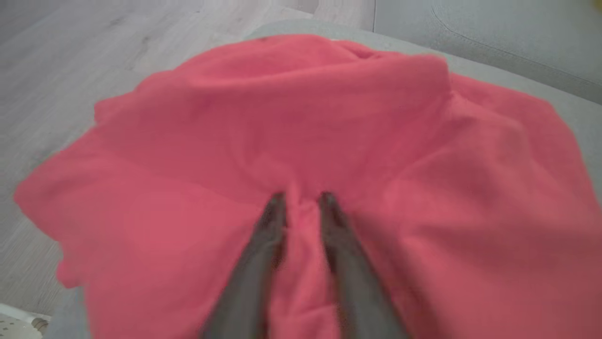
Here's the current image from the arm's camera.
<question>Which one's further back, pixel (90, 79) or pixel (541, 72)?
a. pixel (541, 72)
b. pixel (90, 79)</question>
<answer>b.</answer>
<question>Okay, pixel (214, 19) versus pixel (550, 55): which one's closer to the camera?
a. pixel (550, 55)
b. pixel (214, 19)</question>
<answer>a.</answer>
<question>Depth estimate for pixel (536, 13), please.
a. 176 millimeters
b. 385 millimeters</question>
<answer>b.</answer>
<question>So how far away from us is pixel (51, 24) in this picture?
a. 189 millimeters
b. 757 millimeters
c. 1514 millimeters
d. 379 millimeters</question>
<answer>b.</answer>
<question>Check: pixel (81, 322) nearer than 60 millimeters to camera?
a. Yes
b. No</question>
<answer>b.</answer>
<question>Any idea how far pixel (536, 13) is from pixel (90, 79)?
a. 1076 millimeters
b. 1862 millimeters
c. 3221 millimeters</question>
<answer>a.</answer>
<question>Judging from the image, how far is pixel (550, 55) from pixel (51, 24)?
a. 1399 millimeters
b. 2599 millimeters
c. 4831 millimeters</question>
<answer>a.</answer>
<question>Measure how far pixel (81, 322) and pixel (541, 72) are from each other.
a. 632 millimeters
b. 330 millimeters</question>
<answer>a.</answer>
